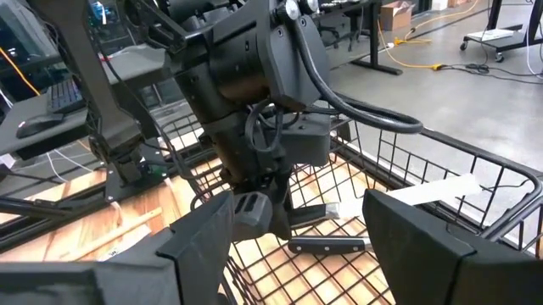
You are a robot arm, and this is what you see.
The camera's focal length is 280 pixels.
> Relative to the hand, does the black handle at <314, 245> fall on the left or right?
The black handle at <314, 245>? right.
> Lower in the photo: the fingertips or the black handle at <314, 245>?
The black handle at <314, 245> is lower in the photo.
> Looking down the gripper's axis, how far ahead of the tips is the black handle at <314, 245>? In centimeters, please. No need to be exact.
That'd be 20 centimeters.
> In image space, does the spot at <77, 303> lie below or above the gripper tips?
The spot at <77, 303> appears below the gripper tips in the photo.
